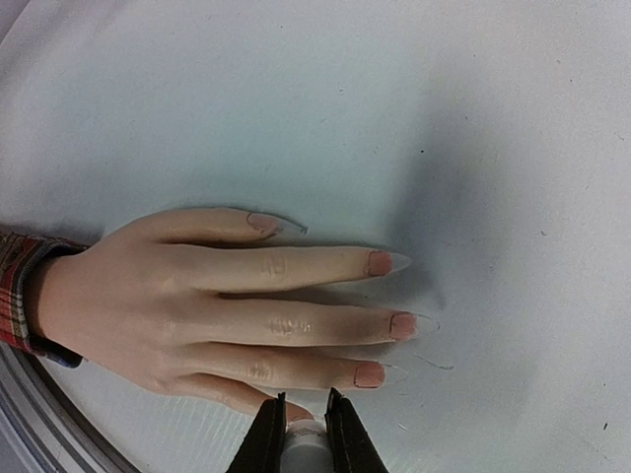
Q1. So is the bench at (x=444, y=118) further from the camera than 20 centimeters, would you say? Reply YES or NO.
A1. NO

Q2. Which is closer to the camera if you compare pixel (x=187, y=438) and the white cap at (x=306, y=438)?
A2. white cap at (x=306, y=438)

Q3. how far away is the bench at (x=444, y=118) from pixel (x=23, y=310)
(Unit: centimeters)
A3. 23.2

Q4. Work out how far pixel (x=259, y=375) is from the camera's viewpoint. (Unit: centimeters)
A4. 12.3

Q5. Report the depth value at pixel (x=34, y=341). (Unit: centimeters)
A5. 13.4

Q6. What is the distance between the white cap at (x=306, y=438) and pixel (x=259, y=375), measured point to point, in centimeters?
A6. 5.1

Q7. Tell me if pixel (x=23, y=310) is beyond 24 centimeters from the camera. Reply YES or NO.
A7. NO

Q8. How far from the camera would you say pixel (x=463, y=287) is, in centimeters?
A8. 13.3

